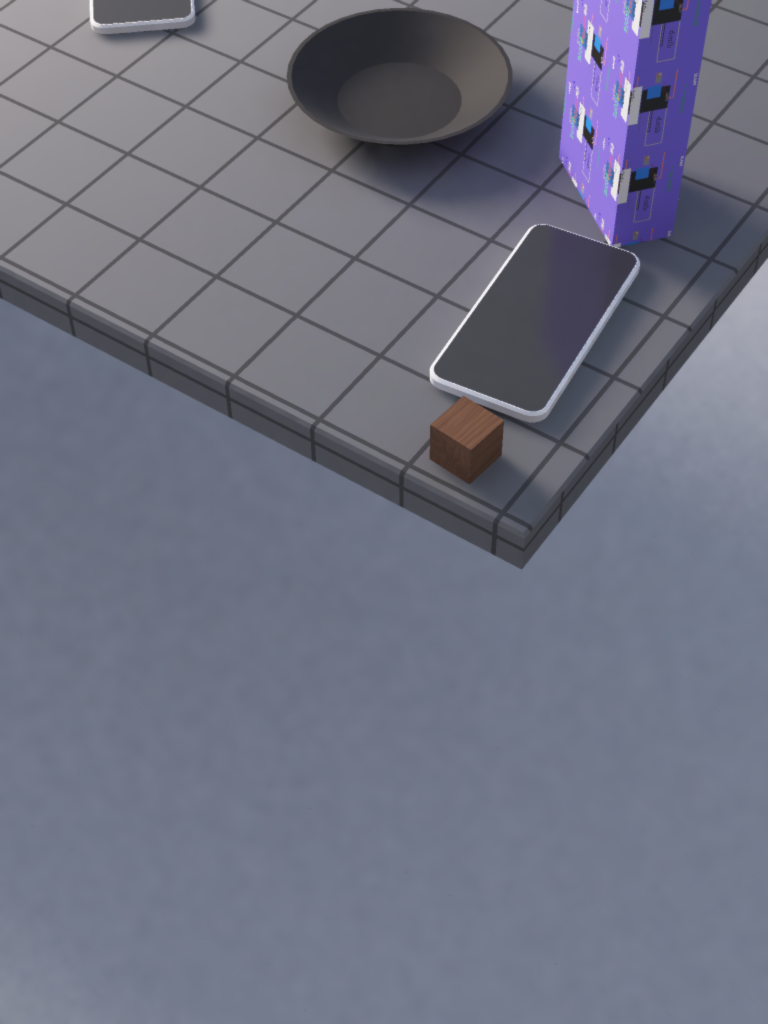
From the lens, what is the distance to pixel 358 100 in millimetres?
1070

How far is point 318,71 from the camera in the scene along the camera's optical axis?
3.525ft

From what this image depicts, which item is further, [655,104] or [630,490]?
[630,490]

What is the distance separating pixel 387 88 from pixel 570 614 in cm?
69.3

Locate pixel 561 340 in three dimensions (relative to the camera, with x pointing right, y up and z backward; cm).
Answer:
(10.0, 9.7, -92.2)

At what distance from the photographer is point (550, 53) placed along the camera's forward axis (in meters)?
1.108

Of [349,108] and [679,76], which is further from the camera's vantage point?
[349,108]

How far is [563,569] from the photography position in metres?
1.663

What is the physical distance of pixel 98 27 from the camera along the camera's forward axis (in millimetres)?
1120

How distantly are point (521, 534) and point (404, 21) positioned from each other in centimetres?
42.8

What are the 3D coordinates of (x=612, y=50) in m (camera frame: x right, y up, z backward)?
(0.127, 0.256, -0.908)

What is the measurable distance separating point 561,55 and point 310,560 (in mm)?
698

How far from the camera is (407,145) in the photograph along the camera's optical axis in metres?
1.039

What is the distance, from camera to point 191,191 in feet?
3.345

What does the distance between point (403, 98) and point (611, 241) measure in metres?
0.188

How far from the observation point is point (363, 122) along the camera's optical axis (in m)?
1.055

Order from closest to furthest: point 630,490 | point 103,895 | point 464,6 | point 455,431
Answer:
point 455,431 → point 464,6 → point 103,895 → point 630,490
